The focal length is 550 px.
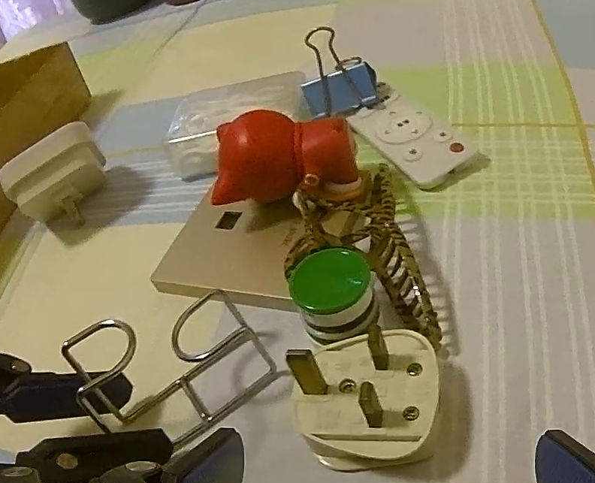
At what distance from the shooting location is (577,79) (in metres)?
0.313

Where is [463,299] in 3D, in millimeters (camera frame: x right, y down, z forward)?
(67, 23, 219)

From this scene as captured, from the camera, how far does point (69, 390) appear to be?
7.70 inches

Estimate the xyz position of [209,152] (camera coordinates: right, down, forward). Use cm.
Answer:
(-5.2, -5.2, 32.4)

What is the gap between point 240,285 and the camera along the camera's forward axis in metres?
0.251

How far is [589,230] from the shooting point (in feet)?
0.744

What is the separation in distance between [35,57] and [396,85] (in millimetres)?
337

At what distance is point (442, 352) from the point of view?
20.4 cm

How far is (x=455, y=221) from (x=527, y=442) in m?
0.113

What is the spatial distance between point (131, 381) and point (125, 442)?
60mm

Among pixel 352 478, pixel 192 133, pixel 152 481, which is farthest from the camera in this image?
pixel 192 133

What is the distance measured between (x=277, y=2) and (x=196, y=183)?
287 mm

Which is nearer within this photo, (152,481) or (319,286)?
(152,481)

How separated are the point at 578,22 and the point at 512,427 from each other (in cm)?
33.3

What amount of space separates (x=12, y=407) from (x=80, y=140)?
0.180m

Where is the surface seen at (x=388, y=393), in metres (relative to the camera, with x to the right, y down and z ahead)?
(0.029, 0.049, 0.177)

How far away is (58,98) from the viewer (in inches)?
17.41

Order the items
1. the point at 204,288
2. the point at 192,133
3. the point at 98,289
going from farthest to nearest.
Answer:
the point at 192,133
the point at 98,289
the point at 204,288

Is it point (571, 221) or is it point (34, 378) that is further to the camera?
point (571, 221)

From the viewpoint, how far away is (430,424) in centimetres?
16.6

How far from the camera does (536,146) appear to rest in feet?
0.904

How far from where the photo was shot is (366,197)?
10.53 inches

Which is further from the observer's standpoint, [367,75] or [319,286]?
[367,75]
